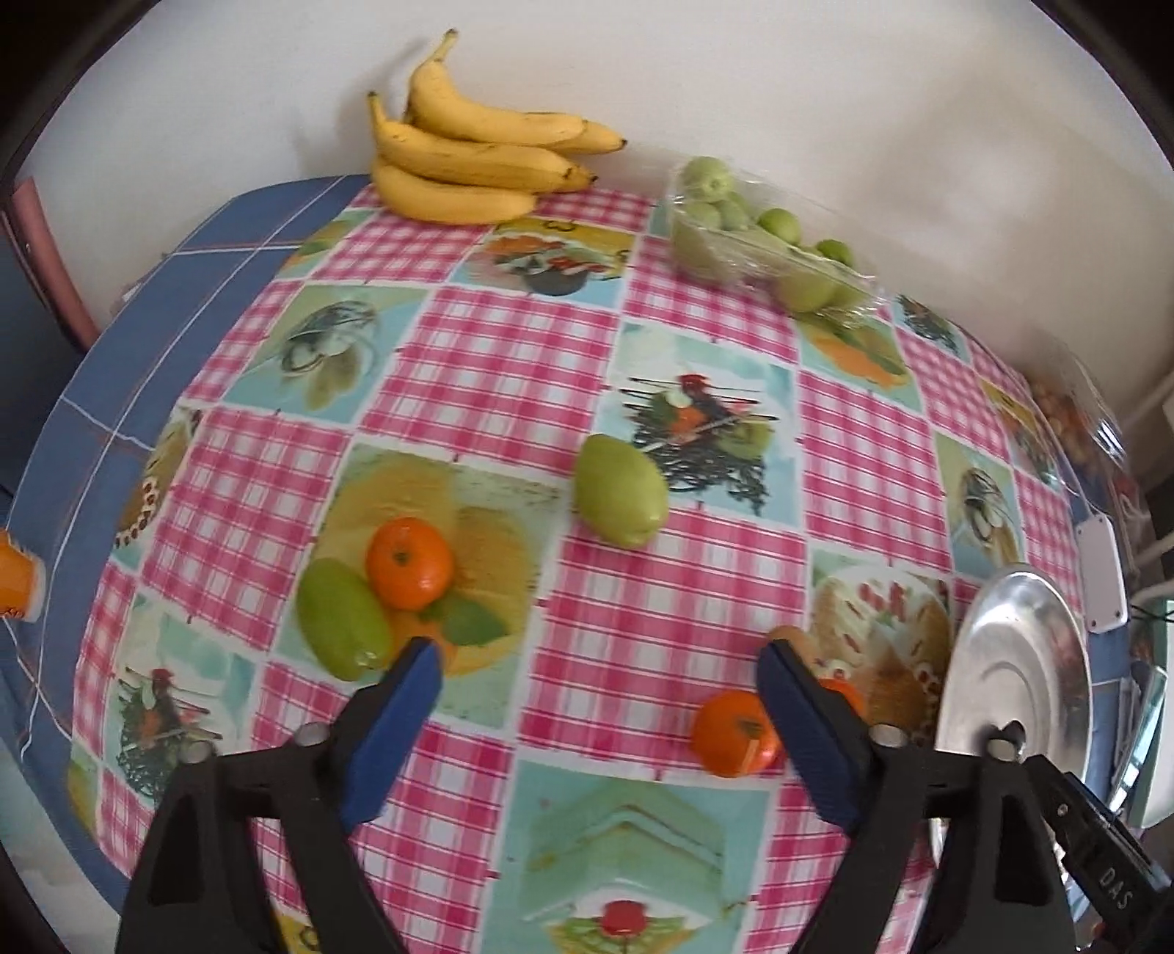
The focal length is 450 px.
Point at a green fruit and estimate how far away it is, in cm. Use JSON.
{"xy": [621, 492], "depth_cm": 18.1}
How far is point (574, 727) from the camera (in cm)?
17.2
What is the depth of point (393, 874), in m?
0.132
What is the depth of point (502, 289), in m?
0.268
